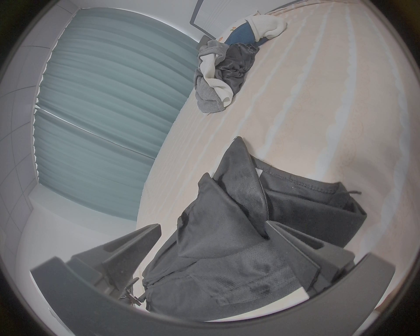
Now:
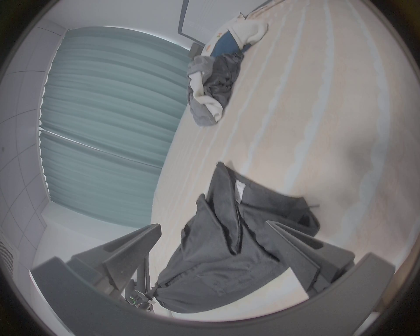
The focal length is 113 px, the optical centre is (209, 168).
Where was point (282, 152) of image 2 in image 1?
[310, 135]
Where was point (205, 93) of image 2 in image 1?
[215, 76]
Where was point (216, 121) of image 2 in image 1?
[225, 106]
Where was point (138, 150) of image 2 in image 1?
[132, 138]
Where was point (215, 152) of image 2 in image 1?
[221, 137]
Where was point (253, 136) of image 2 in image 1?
[272, 119]
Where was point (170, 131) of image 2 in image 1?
[168, 122]
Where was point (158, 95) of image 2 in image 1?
[161, 83]
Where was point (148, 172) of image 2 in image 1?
[141, 162]
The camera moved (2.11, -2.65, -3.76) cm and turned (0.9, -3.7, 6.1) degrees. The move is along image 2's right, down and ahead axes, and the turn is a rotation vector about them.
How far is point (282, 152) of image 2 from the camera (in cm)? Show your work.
Same point in image 1: (310, 135)
Lens distortion: too large to triangulate
Estimated depth ≈ 12.7 cm
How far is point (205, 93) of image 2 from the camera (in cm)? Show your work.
Same point in image 1: (215, 76)
Lens distortion: too large to triangulate
Estimated depth ≈ 29.1 cm
